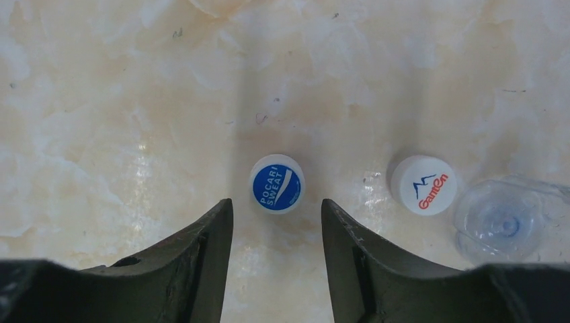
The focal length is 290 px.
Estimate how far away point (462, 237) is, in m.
0.164
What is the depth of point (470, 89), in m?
0.157
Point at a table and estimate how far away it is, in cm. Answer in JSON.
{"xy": [101, 101], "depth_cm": 16.5}
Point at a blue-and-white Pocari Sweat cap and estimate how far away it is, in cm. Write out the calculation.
Location: (277, 184)
Edges: (276, 154), (276, 213)
Span in the image = 213 − 154 = 59 px
Real span ≈ 3.2 cm
Distance = focal length × real span ÷ span in the image = 290 × 3.2 ÷ 59 = 15.7 cm
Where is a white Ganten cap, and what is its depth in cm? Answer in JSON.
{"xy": [424, 185], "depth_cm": 15.1}
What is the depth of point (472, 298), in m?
0.038
